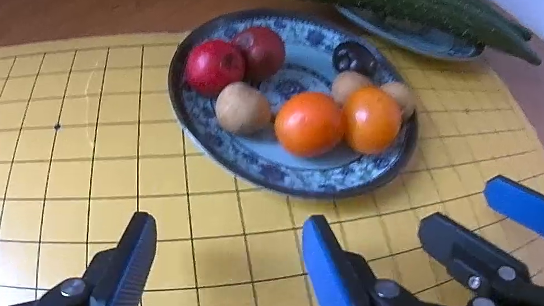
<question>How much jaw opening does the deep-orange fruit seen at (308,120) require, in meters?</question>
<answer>0.033 meters</answer>
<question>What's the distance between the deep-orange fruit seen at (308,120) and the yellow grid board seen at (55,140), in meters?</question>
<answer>0.130 meters</answer>
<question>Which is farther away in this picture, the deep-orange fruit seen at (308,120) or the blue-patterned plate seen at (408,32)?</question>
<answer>the blue-patterned plate</answer>
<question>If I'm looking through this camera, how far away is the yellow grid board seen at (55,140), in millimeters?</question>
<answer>169 millimeters</answer>
